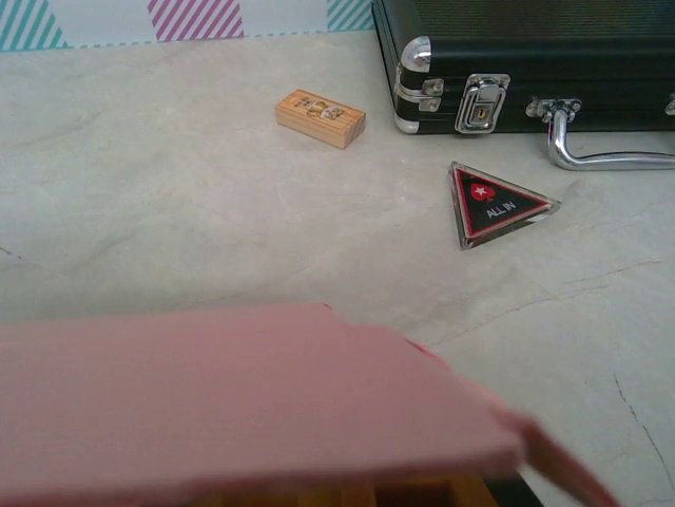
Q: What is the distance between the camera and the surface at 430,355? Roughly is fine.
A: 8 inches
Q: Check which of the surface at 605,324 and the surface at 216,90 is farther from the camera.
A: the surface at 216,90
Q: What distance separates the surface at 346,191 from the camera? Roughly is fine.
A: 10 inches
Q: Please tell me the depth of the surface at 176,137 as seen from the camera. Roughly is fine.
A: 12 inches
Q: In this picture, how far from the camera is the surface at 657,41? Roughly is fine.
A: 10 inches
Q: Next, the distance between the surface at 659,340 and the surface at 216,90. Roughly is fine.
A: 13 inches
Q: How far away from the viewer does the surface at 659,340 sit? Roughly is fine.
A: 8 inches
